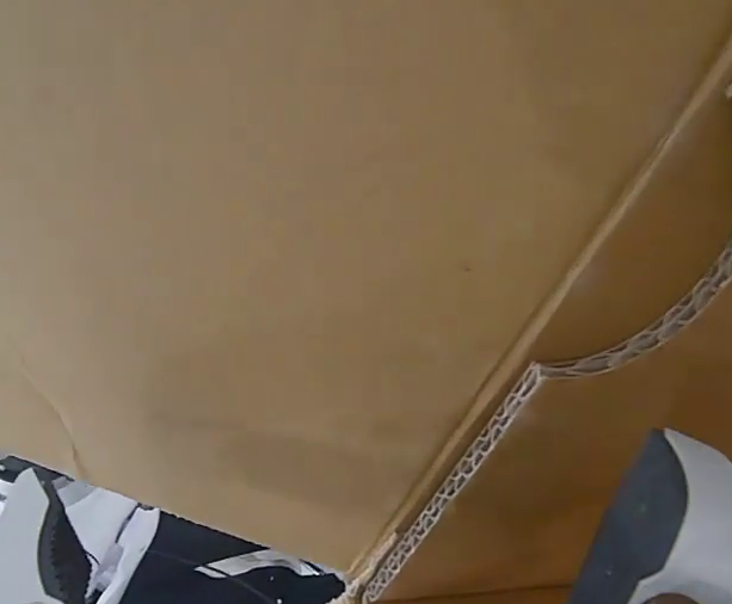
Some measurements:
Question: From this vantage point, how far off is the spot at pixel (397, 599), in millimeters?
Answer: 164 millimeters.

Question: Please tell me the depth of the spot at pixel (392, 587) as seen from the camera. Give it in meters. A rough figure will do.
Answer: 0.16 meters.

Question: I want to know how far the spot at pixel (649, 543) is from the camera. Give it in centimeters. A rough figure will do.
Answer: 8 centimeters.

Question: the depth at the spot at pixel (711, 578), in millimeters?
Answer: 72 millimeters.

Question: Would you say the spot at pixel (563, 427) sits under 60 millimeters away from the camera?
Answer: Nope.

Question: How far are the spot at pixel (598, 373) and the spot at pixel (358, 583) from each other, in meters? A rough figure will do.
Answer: 0.09 meters.

